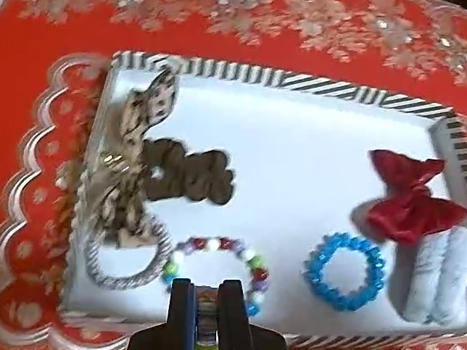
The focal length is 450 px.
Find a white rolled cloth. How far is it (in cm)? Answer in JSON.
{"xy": [441, 284], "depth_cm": 28.6}
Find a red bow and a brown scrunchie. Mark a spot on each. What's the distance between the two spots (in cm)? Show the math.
Red bow: at (407, 197), depth ≈ 33.8 cm
Brown scrunchie: at (190, 175), depth ≈ 33.0 cm
Gap in the image plane ≈ 17.6 cm
Depth gap = 33.8 - 33.0 = 0.8 cm
Distance = √(gap in the image plane² + depth gap²) = √(17.6² + 0.8²) = 17.6 cm
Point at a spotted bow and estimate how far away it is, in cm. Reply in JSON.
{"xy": [135, 143], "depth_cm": 32.9}
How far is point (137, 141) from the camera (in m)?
0.329
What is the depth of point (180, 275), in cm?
30.2
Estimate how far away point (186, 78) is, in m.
0.386
